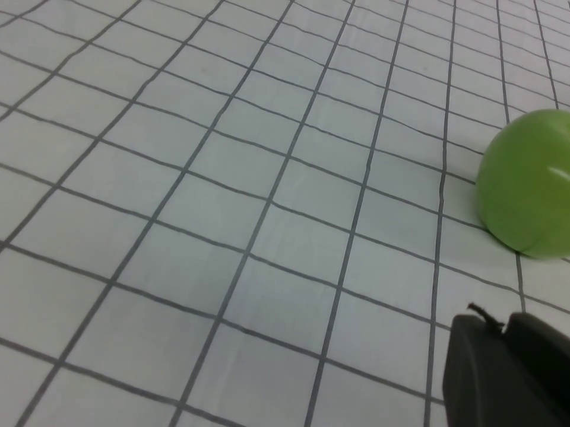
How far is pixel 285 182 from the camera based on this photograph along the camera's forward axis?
0.993 feet

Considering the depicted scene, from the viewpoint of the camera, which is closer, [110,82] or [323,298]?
[323,298]

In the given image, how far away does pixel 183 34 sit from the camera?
1.249 feet

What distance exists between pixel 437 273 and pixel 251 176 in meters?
0.114

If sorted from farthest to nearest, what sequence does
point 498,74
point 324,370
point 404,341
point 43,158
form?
point 498,74, point 43,158, point 404,341, point 324,370

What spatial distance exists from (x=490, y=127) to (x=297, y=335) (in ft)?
0.827

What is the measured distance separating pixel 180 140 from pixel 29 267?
0.111 m

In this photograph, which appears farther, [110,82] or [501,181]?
[110,82]

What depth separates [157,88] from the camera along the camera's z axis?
0.332 meters

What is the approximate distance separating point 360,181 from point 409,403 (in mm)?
136

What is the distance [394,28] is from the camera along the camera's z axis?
47.6 centimetres

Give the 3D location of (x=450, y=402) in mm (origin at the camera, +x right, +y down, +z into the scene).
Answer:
(35, 40, 114)

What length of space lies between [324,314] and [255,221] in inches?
2.43

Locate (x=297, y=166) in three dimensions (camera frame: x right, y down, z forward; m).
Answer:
(0.008, -0.027, 0.315)

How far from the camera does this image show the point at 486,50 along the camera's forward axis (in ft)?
1.622

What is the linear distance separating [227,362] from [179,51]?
22.8 cm

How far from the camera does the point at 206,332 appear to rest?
0.747 feet

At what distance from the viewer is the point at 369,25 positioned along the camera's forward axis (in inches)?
18.37

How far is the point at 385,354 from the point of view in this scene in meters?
0.242

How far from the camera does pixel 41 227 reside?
243 mm

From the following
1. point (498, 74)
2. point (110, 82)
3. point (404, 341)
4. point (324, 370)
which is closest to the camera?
point (324, 370)

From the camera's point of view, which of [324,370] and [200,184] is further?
[200,184]

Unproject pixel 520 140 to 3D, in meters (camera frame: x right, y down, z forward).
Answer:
(0.124, -0.039, 0.285)
